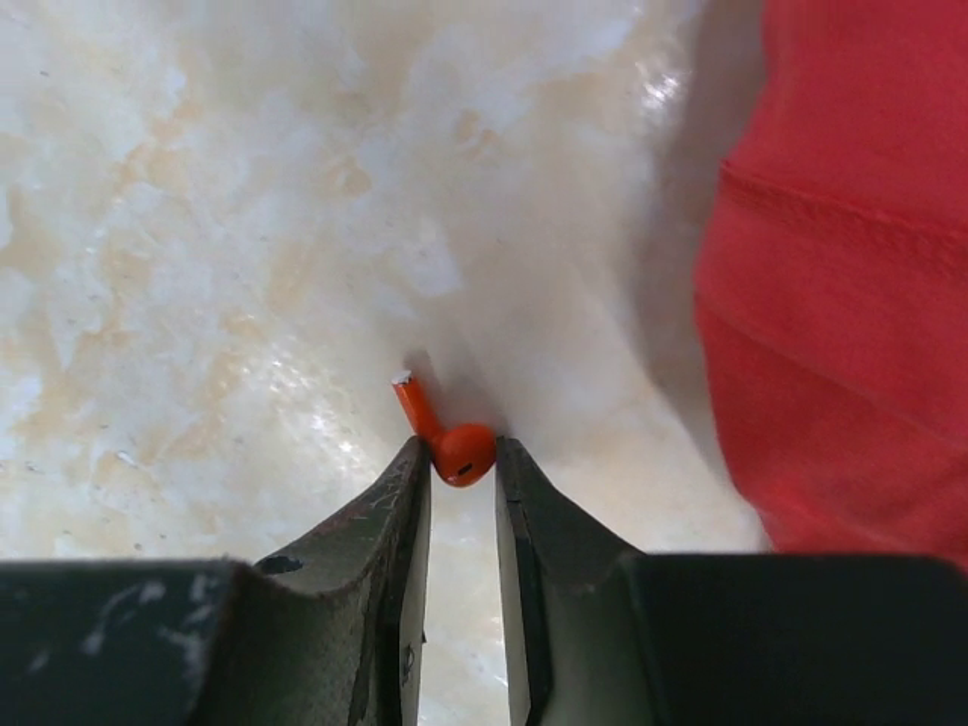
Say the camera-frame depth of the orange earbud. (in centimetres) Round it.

14

